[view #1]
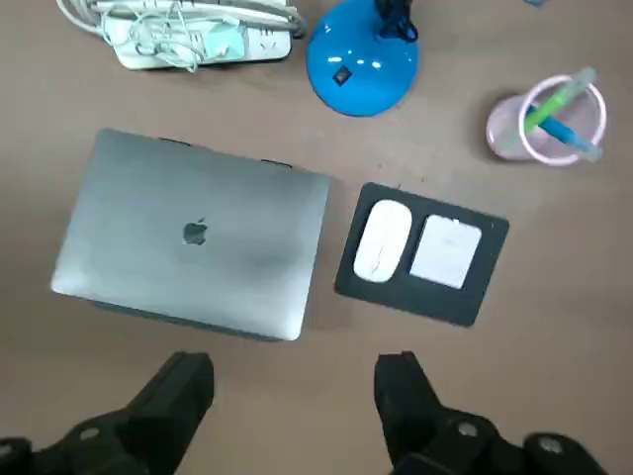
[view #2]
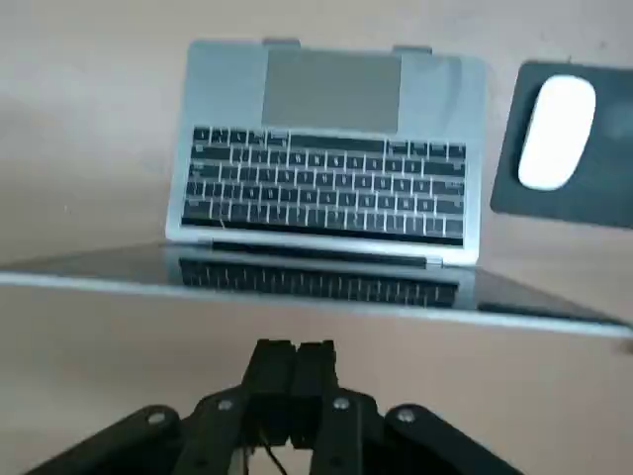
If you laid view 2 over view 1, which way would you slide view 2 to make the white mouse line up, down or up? Down.
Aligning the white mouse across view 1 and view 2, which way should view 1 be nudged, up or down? Up.
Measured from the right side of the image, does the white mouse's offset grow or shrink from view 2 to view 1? Grow.
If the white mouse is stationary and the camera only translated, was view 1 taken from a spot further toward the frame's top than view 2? Yes.
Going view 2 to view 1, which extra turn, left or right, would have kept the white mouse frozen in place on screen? Left.
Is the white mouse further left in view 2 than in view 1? No.
